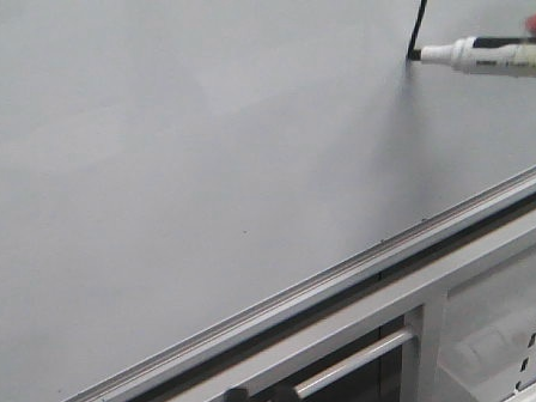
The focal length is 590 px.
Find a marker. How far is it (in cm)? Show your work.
Pixel: (497, 56)
Opposite edges: (525, 38), (526, 75)
Size in pixels = sqrt((526 - 525)^2 + (75 - 38)^2) = 37 px
True size: about 1.4 cm
Depth = focal length * true size / size in pixels = 590 * 1.4 / 37 = 22.3 cm
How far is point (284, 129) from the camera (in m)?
0.254
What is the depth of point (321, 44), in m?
0.237
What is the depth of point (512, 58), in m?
0.232
